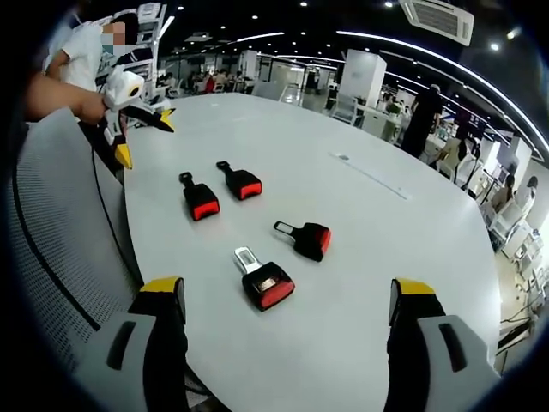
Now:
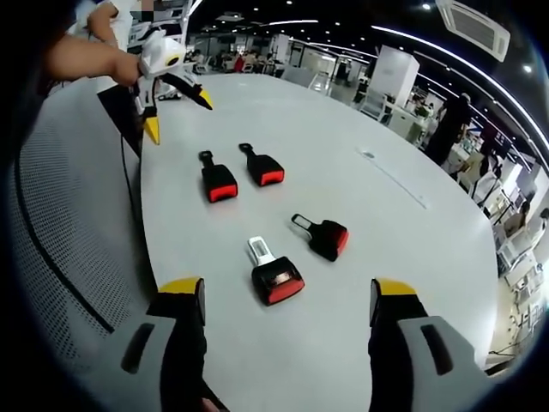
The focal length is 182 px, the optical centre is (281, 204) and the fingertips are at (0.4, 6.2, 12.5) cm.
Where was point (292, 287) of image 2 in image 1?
[284, 290]
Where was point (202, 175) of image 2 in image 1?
[184, 195]
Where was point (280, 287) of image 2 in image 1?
[272, 291]
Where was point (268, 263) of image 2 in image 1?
[257, 270]
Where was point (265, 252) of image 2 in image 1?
[252, 260]
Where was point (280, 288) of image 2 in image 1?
[271, 292]
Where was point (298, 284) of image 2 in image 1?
[288, 286]
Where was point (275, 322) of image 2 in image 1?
[271, 326]
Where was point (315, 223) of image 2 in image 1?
[296, 227]
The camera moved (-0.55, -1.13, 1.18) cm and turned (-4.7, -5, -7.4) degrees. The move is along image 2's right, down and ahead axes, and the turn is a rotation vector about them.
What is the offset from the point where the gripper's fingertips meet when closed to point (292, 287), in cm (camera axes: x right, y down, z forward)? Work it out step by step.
Same point in image 1: (284, 290)
Lens distortion: small
Corrected for the turn = (284, 290) rotated by (4.7, 5, 7.4) degrees = (290, 273)
Shift in y = 273 - 287 = -14 px
Pixels from centre = 273 - 204 = 69 px
Depth = (focal length * move down - pixels from centre * move ahead) / shift = (182 * (-1.13) - 69 * 1.18) / (-14) = (-205.66 - 81.42) / (-14) = -287.08 / (-14) = 20.5 cm
Right of the camera ~ 1.5 cm
Down from the camera ~ 10.2 cm
Offset = (right, down, depth) - fingertips = (1.5, 10.2, 20.5) - (0.4, 6.2, 12.5) = (1.1, 4.0, 8.0) cm
Between the fingers? no
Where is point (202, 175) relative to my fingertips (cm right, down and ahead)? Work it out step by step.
Same point in image 1: (184, 195)
Lens distortion: small
Corrected for the turn = (184, 195) rotated by (4.7, 5, 7.4) degrees = (205, 170)
Shift in y = 170 - 175 = -5 px, too small to triangulate
Depth by eye ~ 29.8 cm
Right of the camera ~ -13.8 cm
Down from the camera ~ -5.1 cm
Offset = (right, down, depth) - fingertips = (-13.8, -5.1, 29.8) - (0.4, 6.2, 12.5) = (-14.2, -11.3, 17.3) cm
Between the fingers? no
